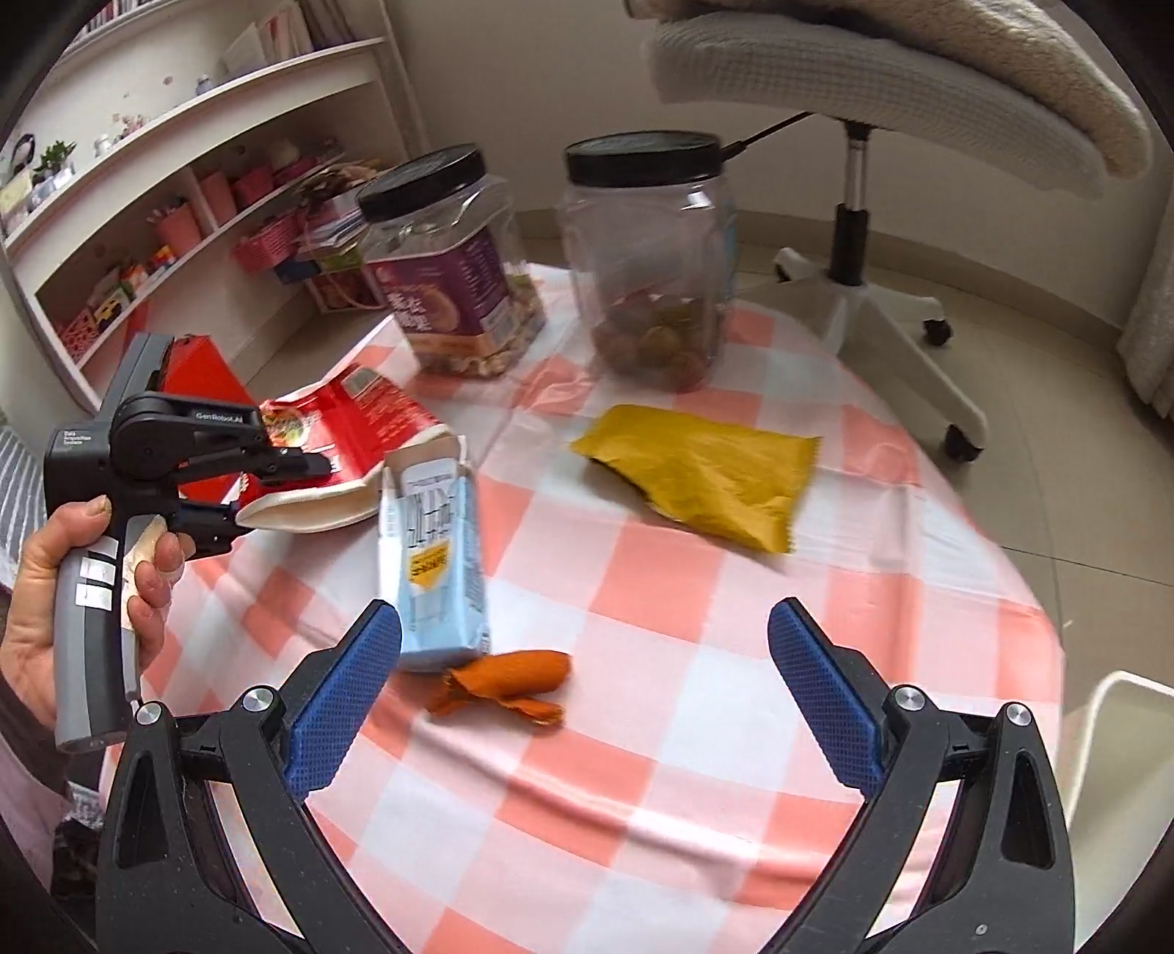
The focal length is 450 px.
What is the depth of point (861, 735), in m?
0.06
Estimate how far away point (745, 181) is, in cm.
85.4
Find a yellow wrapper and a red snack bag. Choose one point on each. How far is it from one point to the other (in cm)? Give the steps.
Yellow wrapper: at (731, 481), depth ≈ 22.8 cm
Red snack bag: at (356, 415), depth ≈ 27.4 cm
Gap across the image ≈ 23.4 cm
Depth gap = 27.4 - 22.8 = 4.6 cm
Total distance = sqrt(gap across the image^2 + depth gap^2) = sqrt(23.4^2 + 4.6^2) = 23.8 cm
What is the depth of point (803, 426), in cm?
25.4
